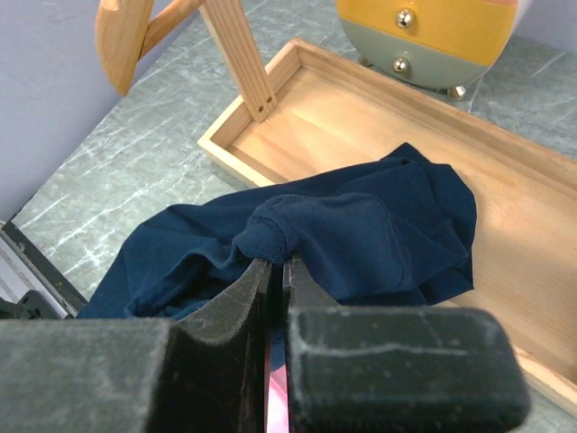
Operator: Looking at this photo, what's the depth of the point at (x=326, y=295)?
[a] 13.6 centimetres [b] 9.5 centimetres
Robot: b
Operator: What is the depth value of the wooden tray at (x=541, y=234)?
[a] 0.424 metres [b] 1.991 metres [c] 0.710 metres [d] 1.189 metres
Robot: a
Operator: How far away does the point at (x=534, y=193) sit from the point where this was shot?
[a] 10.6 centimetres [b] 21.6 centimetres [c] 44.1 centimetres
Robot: c
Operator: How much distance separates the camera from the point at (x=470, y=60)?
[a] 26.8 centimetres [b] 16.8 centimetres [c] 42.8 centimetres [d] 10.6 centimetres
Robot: c
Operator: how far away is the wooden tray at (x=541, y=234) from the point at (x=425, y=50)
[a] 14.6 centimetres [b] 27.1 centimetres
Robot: b
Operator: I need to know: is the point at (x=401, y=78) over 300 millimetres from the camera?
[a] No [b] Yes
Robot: b
